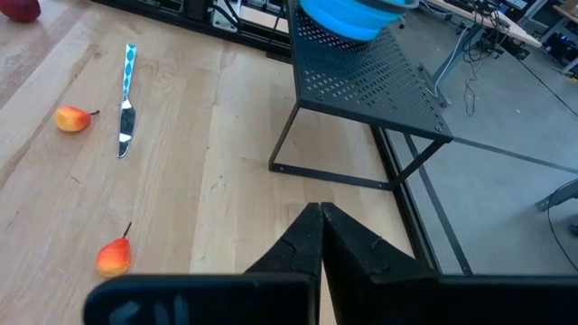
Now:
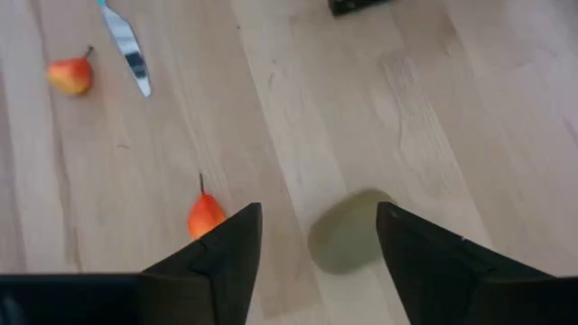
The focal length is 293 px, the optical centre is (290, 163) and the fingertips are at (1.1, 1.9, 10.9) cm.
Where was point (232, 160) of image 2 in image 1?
[159, 225]
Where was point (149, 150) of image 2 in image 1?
[96, 191]
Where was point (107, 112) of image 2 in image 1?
[81, 153]
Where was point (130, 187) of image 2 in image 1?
[59, 210]
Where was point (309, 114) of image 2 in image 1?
[229, 217]
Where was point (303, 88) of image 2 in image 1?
[232, 200]
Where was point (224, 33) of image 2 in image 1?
[196, 147]
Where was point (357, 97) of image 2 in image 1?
[265, 220]
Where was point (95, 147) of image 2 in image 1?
[51, 170]
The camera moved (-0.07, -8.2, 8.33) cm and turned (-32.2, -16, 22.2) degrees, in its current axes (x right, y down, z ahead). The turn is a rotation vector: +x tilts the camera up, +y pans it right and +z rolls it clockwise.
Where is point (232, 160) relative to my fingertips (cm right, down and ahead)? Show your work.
Match in image 1: (159, 225)
Lens distortion: small
Without the rotation = (159, 225) rotated by (32.2, 16, -22.2) degrees = (247, 88)
Shift in y = 88 - 160 = -72 px
Pixels from centre = 88 - 163 = -75 px
Depth = (focal length · move down - pixels from centre · move ahead) / shift = (293 · (-8.2) - (-75) · 8.33) / (-72) = (-2402.6 - (-624.75)) / (-72) = -1777.85 / (-72) = 24.7 cm
Right of the camera = (x - centre x) · depth / focal length = (232 - 290) · 24.7 / 293 = -4.9 cm
Down from the camera = (y - centre y) · depth / focal length = (160 - 163) · 24.7 / 293 = -0.3 cm
Offset = (right, down, depth) - fingertips = (-4.9, -0.3, 24.7) - (1.1, 1.9, 10.9) = (-6.0, -2.2, 13.8) cm
Is that point where the fingertips would close? no
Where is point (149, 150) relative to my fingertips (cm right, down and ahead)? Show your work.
Match in image 1: (96, 191)
Lens distortion: small
Without the rotation = (96, 191) rotated by (32.2, 16, -22.2) degrees = (183, 81)
Shift in y = 81 - 150 = -69 px
Pixels from centre = 81 - 163 = -82 px
Depth = (focal length · move down - pixels from centre · move ahead) / shift = (293 · (-8.2) - (-82) · 8.33) / (-69) = (-2402.6 - (-683.06)) / (-69) = -1719.54 / (-69) = 24.9 cm
Right of the camera ≈ -12.1 cm
Down from the camera ≈ -1.2 cm
Offset = (right, down, depth) - fingertips = (-12.1, -1.2, 24.9) - (1.1, 1.9, 10.9) = (-13.2, -3.1, 14.0) cm
Is that point where the fingertips would close? no
